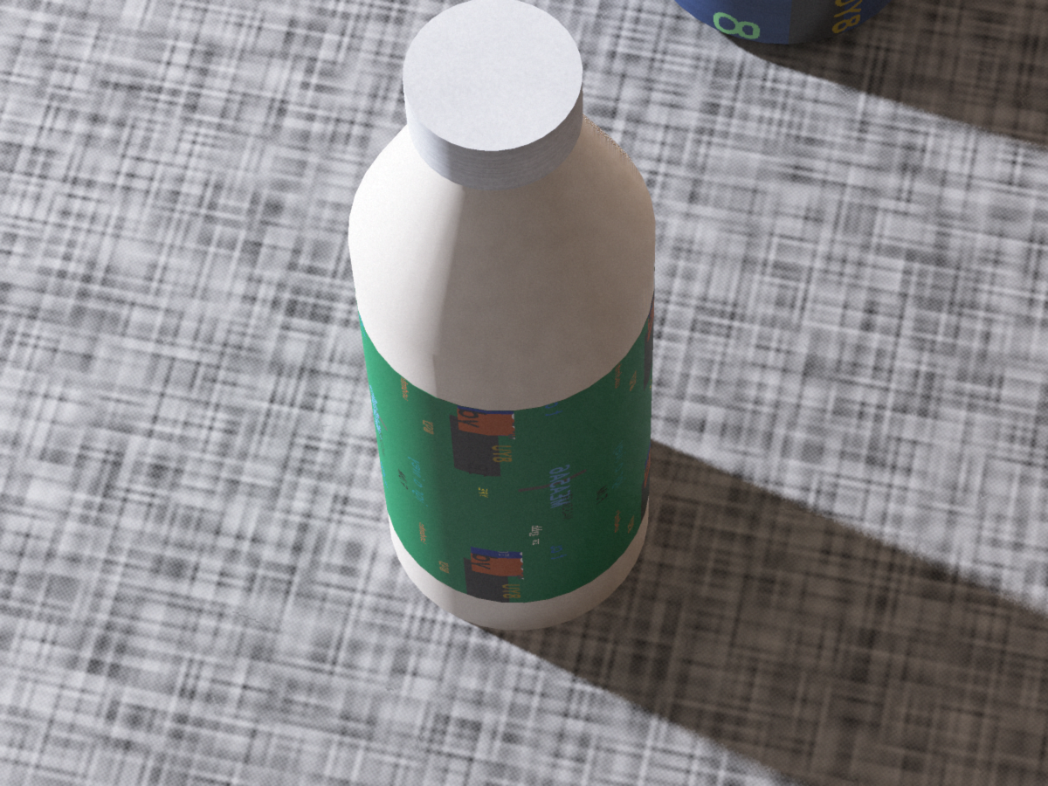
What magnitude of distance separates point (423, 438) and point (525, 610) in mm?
74

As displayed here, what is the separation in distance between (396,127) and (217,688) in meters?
0.14

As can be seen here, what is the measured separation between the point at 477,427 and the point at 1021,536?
0.15 meters

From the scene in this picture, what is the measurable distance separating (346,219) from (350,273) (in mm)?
14

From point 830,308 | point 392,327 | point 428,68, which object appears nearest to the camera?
point 428,68

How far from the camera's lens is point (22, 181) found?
0.74 m

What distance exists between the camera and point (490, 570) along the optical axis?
656 mm

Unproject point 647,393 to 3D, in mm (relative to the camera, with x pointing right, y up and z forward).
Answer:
(24, 0, 628)

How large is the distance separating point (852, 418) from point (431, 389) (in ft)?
0.47

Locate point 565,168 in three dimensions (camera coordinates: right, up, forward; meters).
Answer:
(0.007, 0.038, 0.555)

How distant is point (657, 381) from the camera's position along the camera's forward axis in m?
0.71

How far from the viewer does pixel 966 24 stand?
749 mm

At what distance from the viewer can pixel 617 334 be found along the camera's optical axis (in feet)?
1.92

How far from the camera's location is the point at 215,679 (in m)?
0.68

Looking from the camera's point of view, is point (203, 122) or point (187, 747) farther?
point (203, 122)

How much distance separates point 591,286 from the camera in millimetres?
571

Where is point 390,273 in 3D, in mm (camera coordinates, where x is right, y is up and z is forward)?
(-24, 21, 573)

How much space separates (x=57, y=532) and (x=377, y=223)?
0.15 m

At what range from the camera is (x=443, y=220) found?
0.56 meters

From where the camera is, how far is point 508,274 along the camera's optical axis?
56.2cm

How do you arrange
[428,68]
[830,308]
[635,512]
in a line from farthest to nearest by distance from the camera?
[830,308] > [635,512] > [428,68]

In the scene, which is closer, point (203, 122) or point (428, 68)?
point (428, 68)
